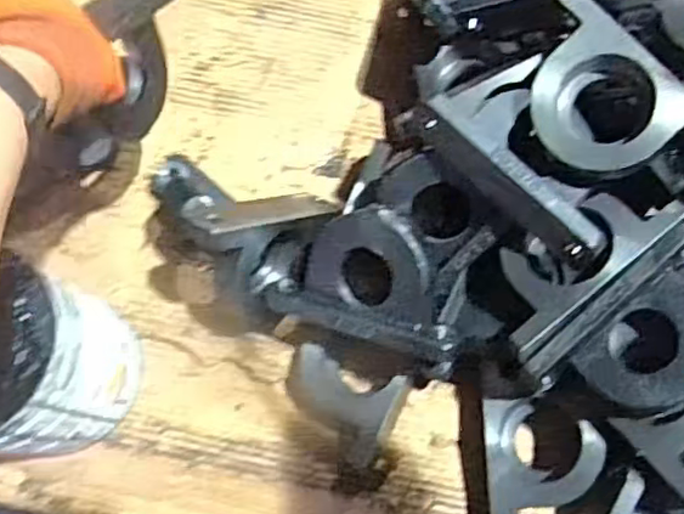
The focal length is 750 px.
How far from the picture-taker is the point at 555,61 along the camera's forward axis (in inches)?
20.18

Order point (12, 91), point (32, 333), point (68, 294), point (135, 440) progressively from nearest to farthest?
point (12, 91) → point (32, 333) → point (68, 294) → point (135, 440)

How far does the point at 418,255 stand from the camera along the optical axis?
21.01 inches

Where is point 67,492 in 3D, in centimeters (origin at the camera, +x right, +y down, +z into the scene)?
(-22.5, 19.6, 64.0)

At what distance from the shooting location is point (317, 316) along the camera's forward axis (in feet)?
1.89

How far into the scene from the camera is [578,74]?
51.2cm

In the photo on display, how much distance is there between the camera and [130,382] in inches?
24.50

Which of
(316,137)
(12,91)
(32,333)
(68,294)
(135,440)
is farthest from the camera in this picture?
(316,137)

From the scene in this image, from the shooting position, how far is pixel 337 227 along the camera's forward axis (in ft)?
1.84

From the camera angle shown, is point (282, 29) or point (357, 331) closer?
point (357, 331)

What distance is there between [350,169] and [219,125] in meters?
0.13

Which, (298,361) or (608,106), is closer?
(608,106)

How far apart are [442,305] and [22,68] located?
33.5 centimetres

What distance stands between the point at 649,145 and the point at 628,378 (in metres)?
0.16

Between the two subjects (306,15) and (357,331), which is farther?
(306,15)

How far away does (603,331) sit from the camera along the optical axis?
1.679 feet

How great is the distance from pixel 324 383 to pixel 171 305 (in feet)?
0.49

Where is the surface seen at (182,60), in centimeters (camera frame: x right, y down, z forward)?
(-14.5, -18.2, 72.7)

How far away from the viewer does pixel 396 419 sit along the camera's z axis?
60.9cm

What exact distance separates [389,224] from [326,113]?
0.20 metres

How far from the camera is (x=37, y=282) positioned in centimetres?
49.6

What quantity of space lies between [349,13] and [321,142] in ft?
0.44

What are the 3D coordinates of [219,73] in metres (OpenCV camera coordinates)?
(-0.111, -0.170, 0.722)
